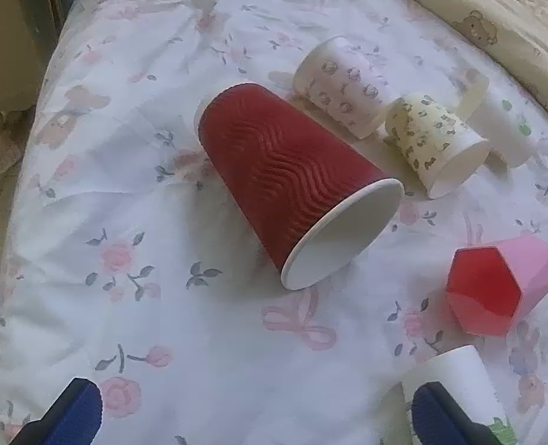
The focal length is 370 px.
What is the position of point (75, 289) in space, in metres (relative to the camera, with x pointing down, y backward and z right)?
(0.035, -0.183, -0.113)

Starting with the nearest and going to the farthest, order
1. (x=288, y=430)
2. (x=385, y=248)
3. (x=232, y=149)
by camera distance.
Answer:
(x=288, y=430) → (x=232, y=149) → (x=385, y=248)

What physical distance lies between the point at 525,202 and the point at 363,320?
0.248 meters

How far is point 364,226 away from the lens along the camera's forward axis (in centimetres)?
22.7

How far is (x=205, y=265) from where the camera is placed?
21.8cm

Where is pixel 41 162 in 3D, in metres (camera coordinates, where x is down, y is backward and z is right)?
(-0.049, -0.219, -0.162)

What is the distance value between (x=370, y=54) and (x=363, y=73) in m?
0.147

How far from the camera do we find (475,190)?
0.309 m

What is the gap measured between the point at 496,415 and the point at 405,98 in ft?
0.784

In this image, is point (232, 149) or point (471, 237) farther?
point (471, 237)

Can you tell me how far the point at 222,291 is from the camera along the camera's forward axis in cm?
21.3

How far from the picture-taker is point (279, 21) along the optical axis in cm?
37.1

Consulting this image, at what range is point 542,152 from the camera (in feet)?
1.169

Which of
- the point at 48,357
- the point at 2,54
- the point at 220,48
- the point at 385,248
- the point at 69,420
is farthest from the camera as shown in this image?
the point at 2,54

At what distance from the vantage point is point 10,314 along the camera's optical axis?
16.8cm

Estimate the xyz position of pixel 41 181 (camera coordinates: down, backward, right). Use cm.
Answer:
(-3.3, -20.8, -15.3)

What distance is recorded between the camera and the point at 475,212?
29.6 centimetres

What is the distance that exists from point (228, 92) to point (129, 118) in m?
0.074

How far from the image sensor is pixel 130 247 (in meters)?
0.210

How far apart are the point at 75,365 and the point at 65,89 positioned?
0.736ft

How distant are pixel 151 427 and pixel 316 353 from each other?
0.106m

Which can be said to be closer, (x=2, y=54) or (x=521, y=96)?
(x=521, y=96)

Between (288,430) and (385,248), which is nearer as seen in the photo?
(288,430)
